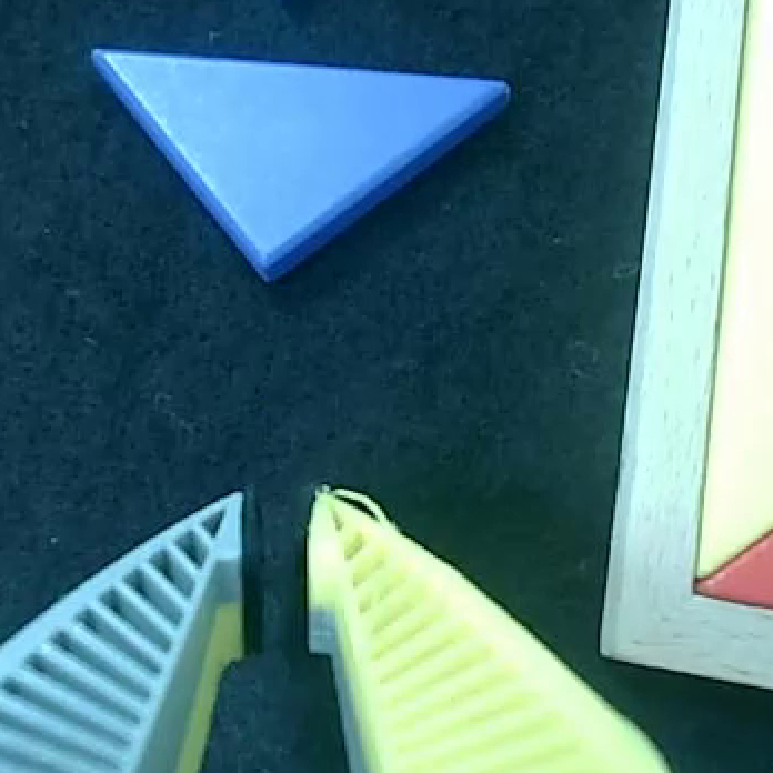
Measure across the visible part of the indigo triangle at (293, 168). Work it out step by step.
Real size ≈ 3.2 cm
Edge pixels: (285, 273), (301, 65)
Apparent size = √((301 - 285)² + (273 - 65)²) = 209 px
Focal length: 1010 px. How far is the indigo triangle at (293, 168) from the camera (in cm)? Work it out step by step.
Distance from the camera = focal length × real size / apparent size = 1010 × 3.2 / 209 = 15.5 cm
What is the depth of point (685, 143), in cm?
15.2
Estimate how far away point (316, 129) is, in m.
0.152
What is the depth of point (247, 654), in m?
0.134
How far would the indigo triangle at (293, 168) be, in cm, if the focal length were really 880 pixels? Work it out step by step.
Distance from the camera = focal length × real size / apparent size = 880 × 3.2 / 209 = 13.5 cm
